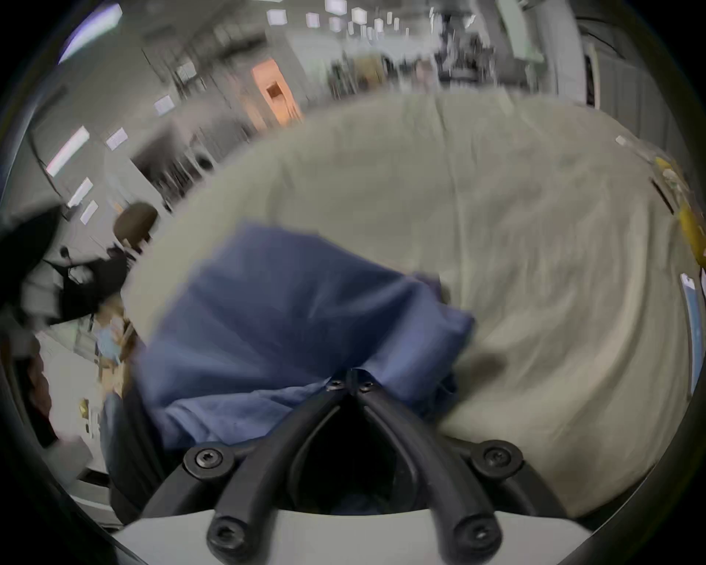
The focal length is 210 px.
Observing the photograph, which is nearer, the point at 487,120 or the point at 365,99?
the point at 487,120

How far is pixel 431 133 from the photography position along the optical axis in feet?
0.774

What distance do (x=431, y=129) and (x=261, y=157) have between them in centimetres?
36.6

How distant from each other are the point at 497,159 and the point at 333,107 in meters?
0.577

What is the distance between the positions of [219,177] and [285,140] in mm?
223

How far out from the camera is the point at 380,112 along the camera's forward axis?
0.351 meters

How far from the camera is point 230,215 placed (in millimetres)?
271

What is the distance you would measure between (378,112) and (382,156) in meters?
0.246

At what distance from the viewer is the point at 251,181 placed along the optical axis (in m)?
0.318

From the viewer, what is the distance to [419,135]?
0.790 ft

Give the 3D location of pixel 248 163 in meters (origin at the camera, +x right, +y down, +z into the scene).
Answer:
(-0.255, -0.287, 0.411)

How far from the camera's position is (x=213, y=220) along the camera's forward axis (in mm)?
288

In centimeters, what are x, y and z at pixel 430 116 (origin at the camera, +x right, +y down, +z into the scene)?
(13.7, -29.7, 27.8)

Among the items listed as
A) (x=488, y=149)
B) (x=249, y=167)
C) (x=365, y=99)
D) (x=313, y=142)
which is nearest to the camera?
(x=488, y=149)

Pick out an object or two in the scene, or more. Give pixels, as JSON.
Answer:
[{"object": "shirt", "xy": [291, 320]}]

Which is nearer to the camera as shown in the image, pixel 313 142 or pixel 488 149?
pixel 488 149

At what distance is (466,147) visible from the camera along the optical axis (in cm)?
19.6

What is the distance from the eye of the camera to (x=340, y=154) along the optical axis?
0.862 ft
